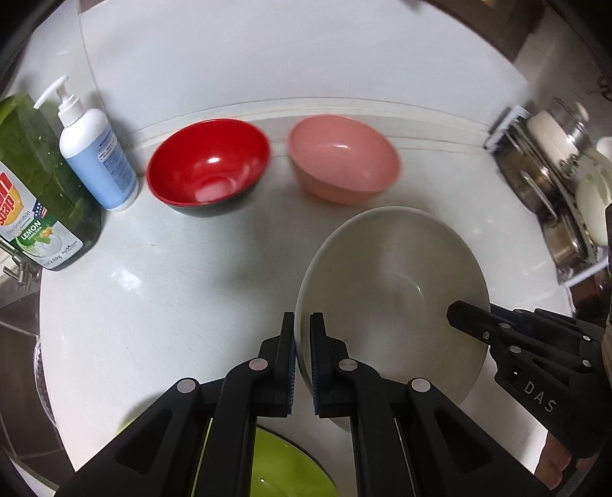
Taking depth into account, what's the distance between the red bowl at (209, 166) and the white bowl at (394, 291)? Round it. Say it as you would aloud.
Answer:
twenty-two centimetres
what depth is the white tabletop at (161, 291) at
Round it. Say it as you would aloud.
Answer:
nineteen centimetres
is the pink bowl at (344, 159) more distant from the lens than the white bowl at (394, 291)
Yes or no?
Answer:
yes
Checking: how far is the red bowl at (209, 166) from my camera right now? Round it. Say it as you would aloud.
Answer:
twenty-three centimetres
Which is at less depth: point (249, 117) or point (258, 150)?
Answer:
point (258, 150)
